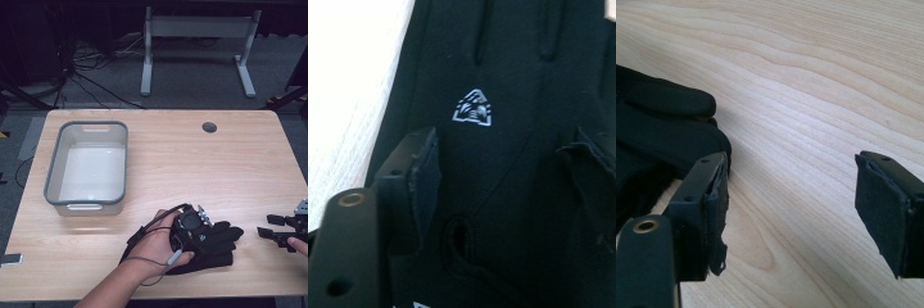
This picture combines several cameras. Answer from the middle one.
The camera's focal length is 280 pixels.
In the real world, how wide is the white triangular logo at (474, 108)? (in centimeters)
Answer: Somewhere near 1.2 cm.
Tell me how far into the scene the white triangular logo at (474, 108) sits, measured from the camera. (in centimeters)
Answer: 10.4 cm, roughly.
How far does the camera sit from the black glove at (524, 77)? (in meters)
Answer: Roughly 0.108 m.
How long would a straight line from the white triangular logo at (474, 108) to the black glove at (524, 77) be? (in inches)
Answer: About 0.9 in.
